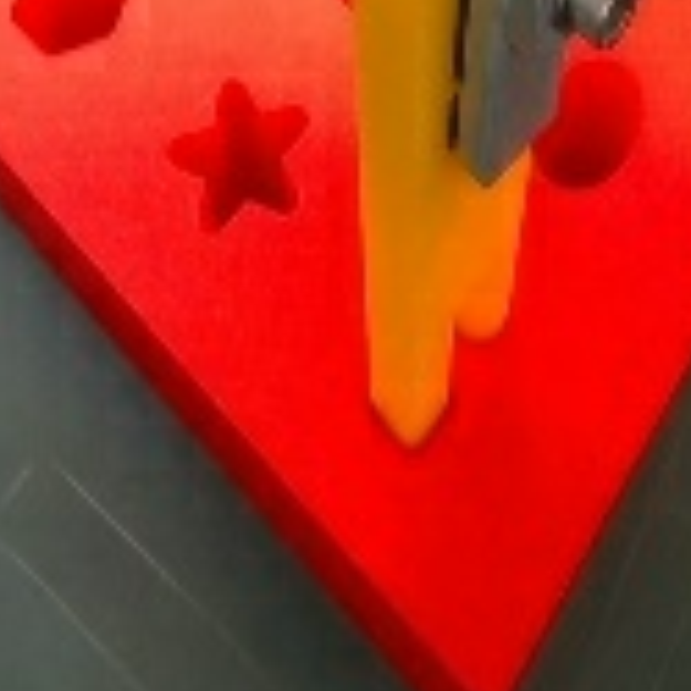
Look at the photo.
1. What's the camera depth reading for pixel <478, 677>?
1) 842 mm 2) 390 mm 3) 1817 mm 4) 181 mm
4
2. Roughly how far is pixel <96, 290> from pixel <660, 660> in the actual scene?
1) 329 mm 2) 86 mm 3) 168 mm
3
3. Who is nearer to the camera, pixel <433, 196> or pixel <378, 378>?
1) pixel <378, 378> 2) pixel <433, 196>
2
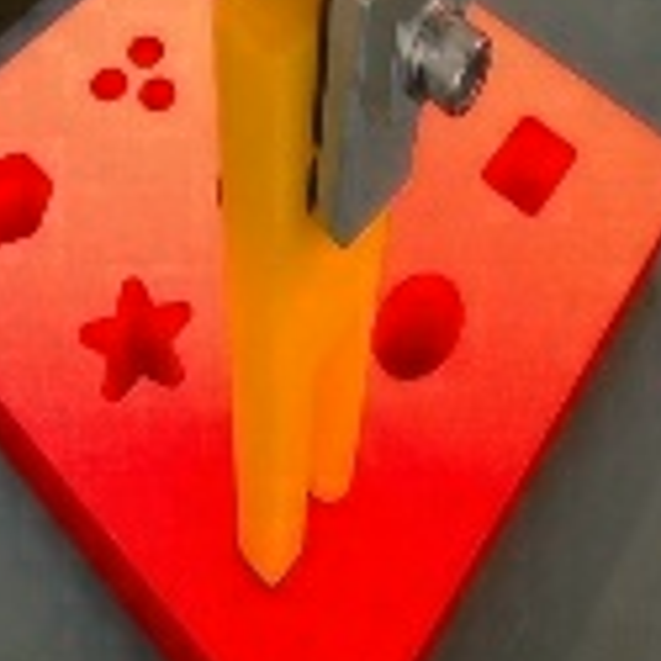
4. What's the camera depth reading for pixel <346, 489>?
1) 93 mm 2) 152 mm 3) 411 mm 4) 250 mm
4
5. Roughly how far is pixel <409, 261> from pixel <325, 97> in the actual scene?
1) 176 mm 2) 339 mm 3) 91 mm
1
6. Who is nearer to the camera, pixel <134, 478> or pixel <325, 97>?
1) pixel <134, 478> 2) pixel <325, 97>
2
